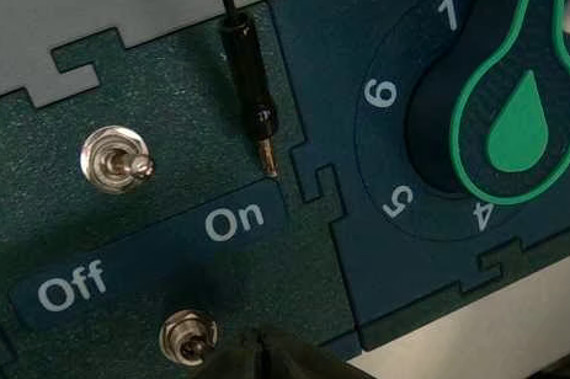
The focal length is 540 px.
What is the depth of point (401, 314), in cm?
17.2
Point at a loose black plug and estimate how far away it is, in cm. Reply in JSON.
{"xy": [250, 74], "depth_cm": 11.7}
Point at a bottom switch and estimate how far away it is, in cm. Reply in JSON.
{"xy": [187, 336], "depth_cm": 15.2}
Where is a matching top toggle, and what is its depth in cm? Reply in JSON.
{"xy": [113, 160], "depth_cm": 13.2}
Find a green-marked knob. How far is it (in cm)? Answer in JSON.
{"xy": [507, 99], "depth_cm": 13.5}
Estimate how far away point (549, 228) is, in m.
0.18
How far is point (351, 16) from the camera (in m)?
0.14
